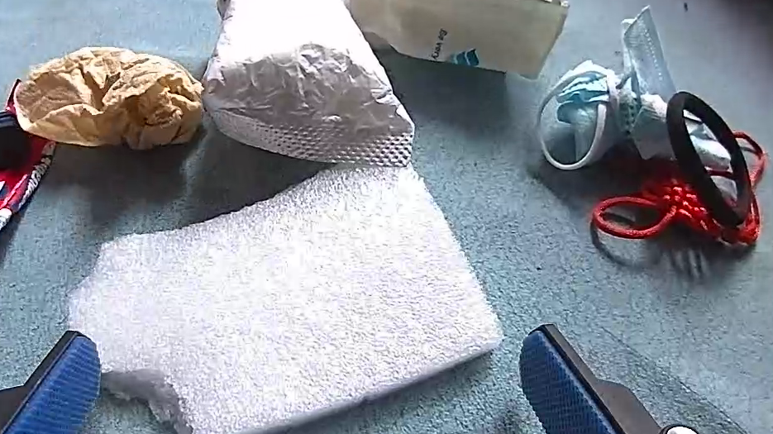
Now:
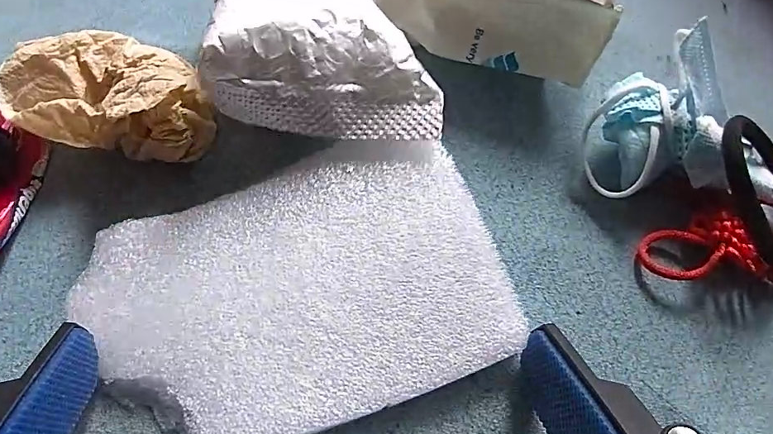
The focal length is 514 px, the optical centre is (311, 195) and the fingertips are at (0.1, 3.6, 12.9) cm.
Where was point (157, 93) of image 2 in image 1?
[147, 82]
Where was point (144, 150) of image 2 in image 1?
[143, 138]
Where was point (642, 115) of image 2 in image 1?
[590, 95]
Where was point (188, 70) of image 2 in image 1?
[178, 68]
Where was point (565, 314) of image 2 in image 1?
[525, 270]
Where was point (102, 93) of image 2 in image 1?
[103, 94]
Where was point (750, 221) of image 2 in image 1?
[700, 187]
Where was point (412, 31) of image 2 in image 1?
[383, 37]
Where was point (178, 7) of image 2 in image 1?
[175, 22]
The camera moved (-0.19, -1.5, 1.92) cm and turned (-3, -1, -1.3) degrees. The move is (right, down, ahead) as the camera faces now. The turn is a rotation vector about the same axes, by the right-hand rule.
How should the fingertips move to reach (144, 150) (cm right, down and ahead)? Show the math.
In image 1: (143, 138)
Lens distortion: small
Corrected for the turn = (143, 138) rotated by (3, 1, 1.3) degrees = (153, 107)
Parallax in y = 107 − 150 = -43 px
Pixels from centre = 107 − 195 = -88 px
Depth = (focal length × move down − pixels from centre × move ahead) / parallax = (514 × (-1.5) − (-88) × 1.92) / (-43) = (-771 − (-168.96)) / (-43) = -602.04 / (-43) = 14.0 cm
Right of the camera ≈ -4.7 cm
Down from the camera ≈ -1.3 cm
From the fingertips = (right, down, depth) − fingertips = (-4.7, -1.3, 14.0) − (0.1, 3.6, 12.9) = (-4.8, -4.9, 1.1) cm
Would closing now pinch that exact spot? no
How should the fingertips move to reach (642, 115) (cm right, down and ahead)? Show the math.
In image 1: (590, 95)
Lens distortion: significant, but it mostly cancels in the depth
Corrected for the turn = (590, 95) rotated by (3, 1, 1.3) degrees = (608, 72)
Parallax in y = 72 − 115 = -43 px
Pixels from centre = 72 − 195 = -123 px
Depth = (focal length × move down − pixels from centre × move ahead) / parallax = (514 × (-1.5) − (-123) × 1.92) / (-43) = (-771 − (-236.16)) / (-43) = -534.84 / (-43) = 12.4 cm
Right of the camera ≈ 9.5 cm
Down from the camera ≈ -2.3 cm
From the fingertips = (right, down, depth) − fingertips = (9.5, -2.3, 12.4) − (0.1, 3.6, 12.9) = (9.4, -5.9, -0.5) cm
Would closing now pinch that exact spot? no
